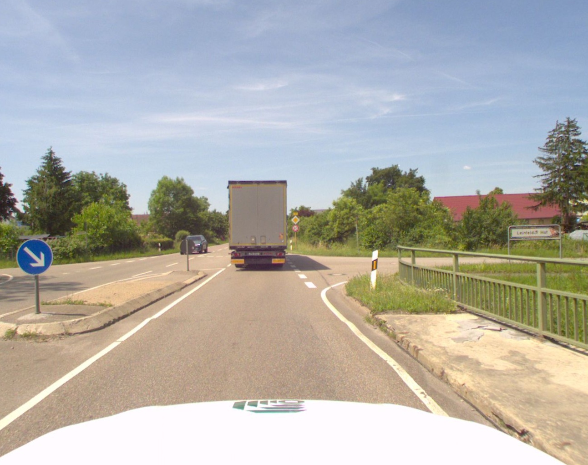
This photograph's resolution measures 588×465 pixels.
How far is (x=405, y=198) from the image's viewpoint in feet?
119

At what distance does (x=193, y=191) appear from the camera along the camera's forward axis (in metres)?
69.9

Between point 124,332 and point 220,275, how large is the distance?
1031 centimetres

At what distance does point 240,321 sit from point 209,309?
1650 millimetres

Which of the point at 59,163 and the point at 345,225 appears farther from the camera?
the point at 59,163

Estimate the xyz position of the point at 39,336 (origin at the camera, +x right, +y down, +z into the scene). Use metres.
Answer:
(-3.98, 1.59, 6.57)

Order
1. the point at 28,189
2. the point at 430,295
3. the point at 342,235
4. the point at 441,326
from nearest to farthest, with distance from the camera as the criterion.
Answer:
the point at 441,326
the point at 430,295
the point at 342,235
the point at 28,189

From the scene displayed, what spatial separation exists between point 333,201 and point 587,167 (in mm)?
59477

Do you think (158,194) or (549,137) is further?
(549,137)

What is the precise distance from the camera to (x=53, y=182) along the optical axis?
62676 mm

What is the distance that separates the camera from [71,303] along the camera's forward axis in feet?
27.1

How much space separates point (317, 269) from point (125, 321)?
13489 mm

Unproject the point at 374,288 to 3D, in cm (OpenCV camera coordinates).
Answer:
(176, 124, 1009)

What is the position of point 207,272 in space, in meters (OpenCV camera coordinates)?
(-3.83, 1.69, 18.83)

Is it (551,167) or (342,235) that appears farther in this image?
(551,167)

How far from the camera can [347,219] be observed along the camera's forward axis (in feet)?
140

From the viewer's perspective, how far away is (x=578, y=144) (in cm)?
8299

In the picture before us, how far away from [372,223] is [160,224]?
4174 centimetres

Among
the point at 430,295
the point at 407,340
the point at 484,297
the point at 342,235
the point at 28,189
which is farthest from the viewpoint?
the point at 28,189

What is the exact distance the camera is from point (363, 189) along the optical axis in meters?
79.5

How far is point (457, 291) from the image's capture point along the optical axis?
783 centimetres

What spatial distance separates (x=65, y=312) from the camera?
728cm

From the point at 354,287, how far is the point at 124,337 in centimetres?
549
